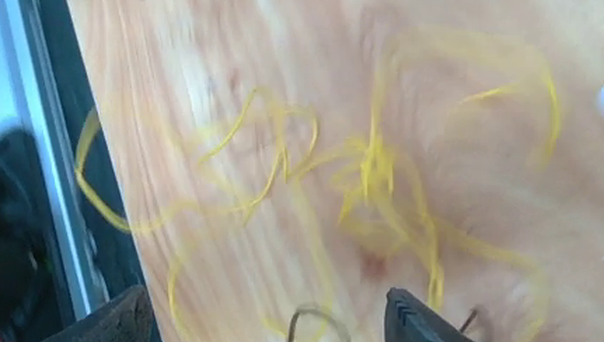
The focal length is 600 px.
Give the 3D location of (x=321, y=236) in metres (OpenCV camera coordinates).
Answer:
(0.009, 0.031, 0.286)

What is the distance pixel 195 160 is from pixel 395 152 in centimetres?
11.1

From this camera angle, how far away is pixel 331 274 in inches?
10.94

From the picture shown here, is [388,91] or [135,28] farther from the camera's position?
[135,28]

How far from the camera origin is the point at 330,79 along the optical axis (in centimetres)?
31.2

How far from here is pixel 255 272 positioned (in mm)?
293

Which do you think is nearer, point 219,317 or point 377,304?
point 377,304

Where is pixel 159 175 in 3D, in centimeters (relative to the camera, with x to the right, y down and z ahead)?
(-7.9, 0.3, 33.4)

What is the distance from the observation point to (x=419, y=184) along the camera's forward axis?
0.906ft

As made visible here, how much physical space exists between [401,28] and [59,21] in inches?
9.71

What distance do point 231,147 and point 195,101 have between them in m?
0.040

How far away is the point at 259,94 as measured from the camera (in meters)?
0.326

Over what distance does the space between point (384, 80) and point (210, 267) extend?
0.416 ft

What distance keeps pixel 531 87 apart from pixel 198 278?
0.182 metres

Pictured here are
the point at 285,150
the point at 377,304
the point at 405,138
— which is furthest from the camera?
the point at 285,150

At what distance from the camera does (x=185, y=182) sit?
32.6 cm

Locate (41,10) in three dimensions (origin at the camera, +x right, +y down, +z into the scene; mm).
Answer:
(-186, -113, 435)

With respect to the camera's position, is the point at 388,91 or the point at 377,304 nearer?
the point at 377,304

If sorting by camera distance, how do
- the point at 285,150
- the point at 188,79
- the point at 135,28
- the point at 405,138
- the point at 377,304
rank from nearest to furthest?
the point at 377,304, the point at 405,138, the point at 285,150, the point at 188,79, the point at 135,28

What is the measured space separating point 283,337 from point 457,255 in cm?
8.8

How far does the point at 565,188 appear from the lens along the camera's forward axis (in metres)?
0.252

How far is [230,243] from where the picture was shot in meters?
0.303

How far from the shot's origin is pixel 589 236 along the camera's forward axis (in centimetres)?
24.2
